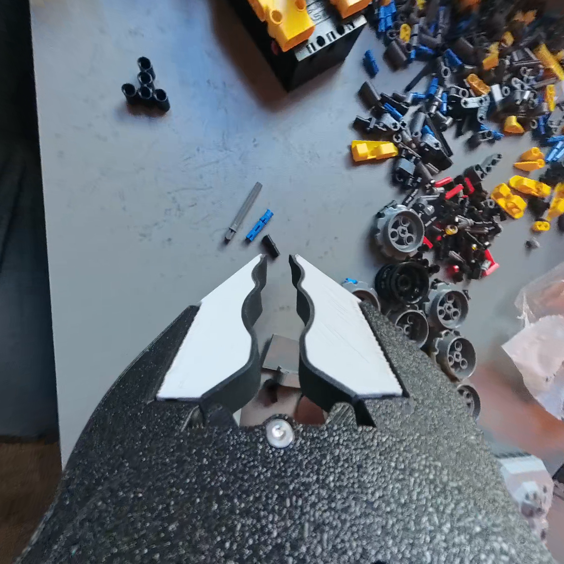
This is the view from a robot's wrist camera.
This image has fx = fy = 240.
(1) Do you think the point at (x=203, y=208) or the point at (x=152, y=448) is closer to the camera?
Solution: the point at (x=152, y=448)
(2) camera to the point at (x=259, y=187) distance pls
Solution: 0.156 meters
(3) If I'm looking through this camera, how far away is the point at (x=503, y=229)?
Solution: 0.210 meters
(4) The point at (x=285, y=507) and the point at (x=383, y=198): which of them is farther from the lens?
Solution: the point at (x=383, y=198)
